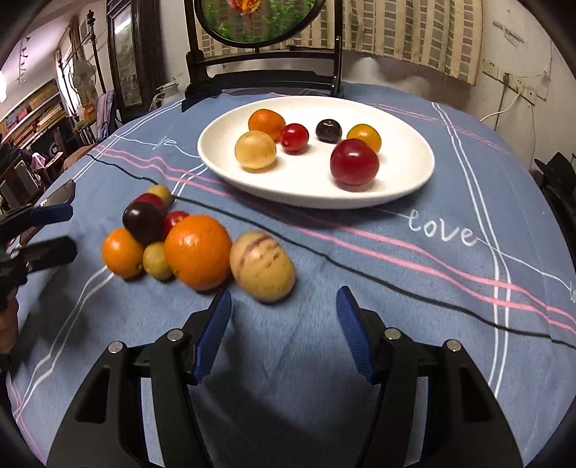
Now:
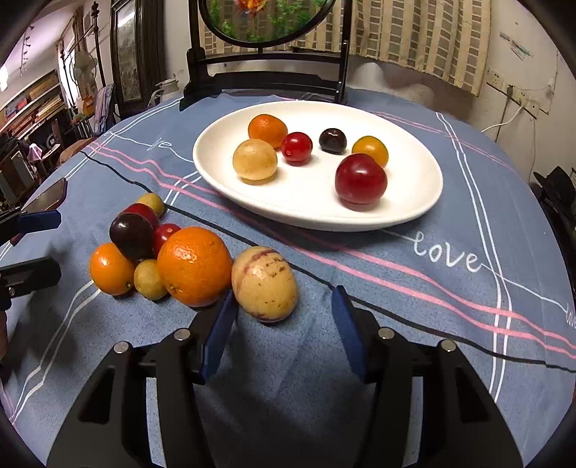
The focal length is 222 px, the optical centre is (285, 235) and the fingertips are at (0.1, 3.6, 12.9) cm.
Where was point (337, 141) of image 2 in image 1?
[332, 131]
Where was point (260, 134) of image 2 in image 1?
[259, 126]
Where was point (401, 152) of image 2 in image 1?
[393, 137]
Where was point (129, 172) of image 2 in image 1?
[136, 169]
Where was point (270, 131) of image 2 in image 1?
[269, 123]
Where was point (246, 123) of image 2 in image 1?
[246, 118]
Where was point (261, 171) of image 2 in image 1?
[261, 160]
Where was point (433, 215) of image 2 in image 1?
[428, 194]
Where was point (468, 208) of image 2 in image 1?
[462, 188]
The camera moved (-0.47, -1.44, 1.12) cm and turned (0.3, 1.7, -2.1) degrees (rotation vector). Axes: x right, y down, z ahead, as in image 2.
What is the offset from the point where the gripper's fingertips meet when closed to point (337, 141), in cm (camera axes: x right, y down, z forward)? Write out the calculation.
In image 1: (332, 131)
Lens distortion: small
Corrected for the turn = (332, 131) rotated by (-0.3, -1.7, 2.1) degrees = (329, 135)
Disparity in x = 329 - 337 = -8 px, too small to triangulate
Depth ≈ 21.9 cm
Right of the camera ≈ 5.5 cm
Down from the camera ≈ -10.1 cm
Offset = (right, down, depth) - fingertips = (5.5, -10.1, 21.9) - (0.1, 3.6, 12.9) = (5.4, -13.7, 9.0) cm
If I closed now, would that point be between the fingertips? no
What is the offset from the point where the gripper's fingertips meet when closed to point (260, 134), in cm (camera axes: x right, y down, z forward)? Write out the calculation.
In image 1: (259, 126)
Lens distortion: small
Corrected for the turn = (259, 126) rotated by (-0.3, -1.7, 2.1) degrees = (256, 126)
Disparity in y = 126 - 134 = -8 px, too small to triangulate
Depth ≈ 21.3 cm
Right of the camera ≈ -2.6 cm
Down from the camera ≈ -10.5 cm
Offset = (right, down, depth) - fingertips = (-2.6, -10.5, 21.3) - (0.1, 3.6, 12.9) = (-2.7, -14.1, 8.4) cm
If I closed now, would that point be between the fingertips? no
